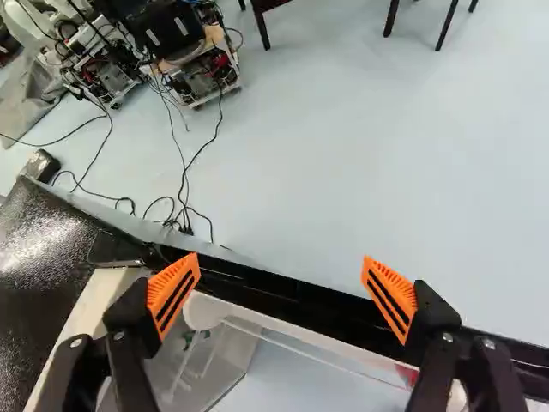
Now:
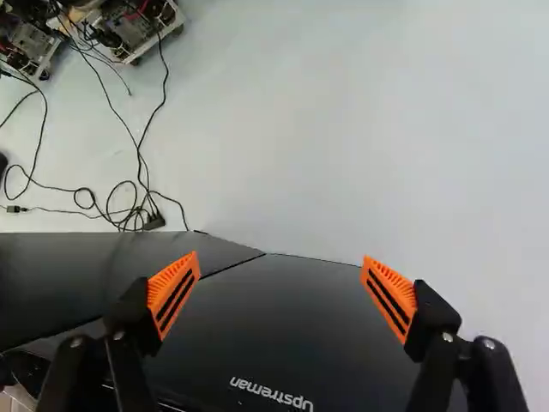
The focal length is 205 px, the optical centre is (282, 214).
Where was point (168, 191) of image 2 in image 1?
[202, 209]
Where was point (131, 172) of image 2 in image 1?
[173, 189]
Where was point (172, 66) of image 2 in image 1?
[227, 114]
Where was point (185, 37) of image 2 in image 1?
[241, 95]
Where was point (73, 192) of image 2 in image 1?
[115, 200]
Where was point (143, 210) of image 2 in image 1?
[176, 223]
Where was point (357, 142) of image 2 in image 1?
[374, 186]
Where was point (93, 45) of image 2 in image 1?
[168, 90]
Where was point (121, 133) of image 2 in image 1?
[172, 158]
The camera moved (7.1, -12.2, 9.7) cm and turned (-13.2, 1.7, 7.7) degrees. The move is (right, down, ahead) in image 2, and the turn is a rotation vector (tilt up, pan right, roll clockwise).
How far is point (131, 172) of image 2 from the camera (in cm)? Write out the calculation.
In image 1: (173, 189)
Lens distortion: small
Corrected for the turn = (173, 189) rotated by (13.2, -1.7, -7.7) degrees = (154, 155)
Shift in x = 154 - 131 = 23 px
Pixels from centre = 154 - 282 = -128 px
Depth = (focal length × move right - pixels from centre × move ahead) / shift = (205 × 7.1 - (-128) × 9.7) / 23 = (1455.5 - (-1241.6)) / 23 = 2697.1 / 23 = 117.3 cm
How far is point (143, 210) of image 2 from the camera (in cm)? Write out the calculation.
In image 1: (176, 223)
Lens distortion: small
Corrected for the turn = (176, 223) rotated by (13.2, -1.7, -7.7) degrees = (166, 190)
Shift in x = 166 - 143 = 23 px
Pixels from centre = 166 - 282 = -116 px
Depth = (focal length × move right - pixels from centre × move ahead) / shift = (205 × 7.1 - (-116) × 9.7) / 23 = (1455.5 - (-1125.2)) / 23 = 2580.7 / 23 = 112.2 cm
